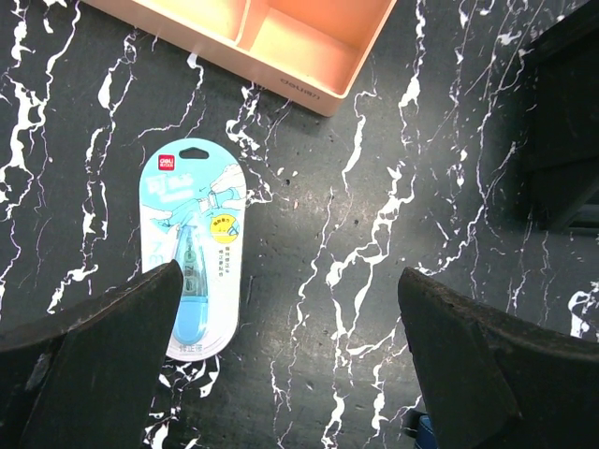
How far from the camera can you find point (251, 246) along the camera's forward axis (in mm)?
287

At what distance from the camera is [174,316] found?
0.142 m

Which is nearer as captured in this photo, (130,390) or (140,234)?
(130,390)

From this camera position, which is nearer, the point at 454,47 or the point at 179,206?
the point at 179,206

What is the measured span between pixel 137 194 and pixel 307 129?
0.464 feet

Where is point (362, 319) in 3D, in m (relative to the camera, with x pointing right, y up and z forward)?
(0.056, -0.074, 0.295)

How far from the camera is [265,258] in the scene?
0.946ft

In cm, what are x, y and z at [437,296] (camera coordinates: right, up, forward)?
(4.3, -2.1, 11.0)

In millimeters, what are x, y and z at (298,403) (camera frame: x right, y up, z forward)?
(4, -139, 289)

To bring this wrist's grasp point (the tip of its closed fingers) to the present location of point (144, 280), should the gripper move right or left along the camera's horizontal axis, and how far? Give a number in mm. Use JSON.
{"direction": "left", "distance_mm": 48}

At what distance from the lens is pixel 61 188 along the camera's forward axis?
0.274 meters

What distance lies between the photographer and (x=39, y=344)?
0.069 metres

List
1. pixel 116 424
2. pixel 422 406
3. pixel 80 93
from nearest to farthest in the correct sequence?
pixel 116 424, pixel 80 93, pixel 422 406

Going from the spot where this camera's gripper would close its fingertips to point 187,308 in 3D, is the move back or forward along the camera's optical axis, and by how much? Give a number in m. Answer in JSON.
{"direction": "forward", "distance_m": 0.113}

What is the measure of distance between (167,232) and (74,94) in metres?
0.127

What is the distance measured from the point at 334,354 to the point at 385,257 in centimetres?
8.8

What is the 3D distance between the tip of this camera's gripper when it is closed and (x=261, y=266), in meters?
0.141

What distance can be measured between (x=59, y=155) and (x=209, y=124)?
0.115m

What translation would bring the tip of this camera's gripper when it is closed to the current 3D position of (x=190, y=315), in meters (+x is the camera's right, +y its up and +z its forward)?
(-0.072, -0.045, 0.113)

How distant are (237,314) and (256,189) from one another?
0.322 ft

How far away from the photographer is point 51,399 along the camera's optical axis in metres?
0.071

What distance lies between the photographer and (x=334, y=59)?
0.959ft

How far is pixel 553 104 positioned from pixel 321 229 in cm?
21.1

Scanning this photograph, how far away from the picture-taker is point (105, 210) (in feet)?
0.909

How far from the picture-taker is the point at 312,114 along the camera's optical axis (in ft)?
0.965

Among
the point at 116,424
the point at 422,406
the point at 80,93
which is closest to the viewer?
the point at 116,424

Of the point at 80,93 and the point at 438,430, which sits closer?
the point at 438,430
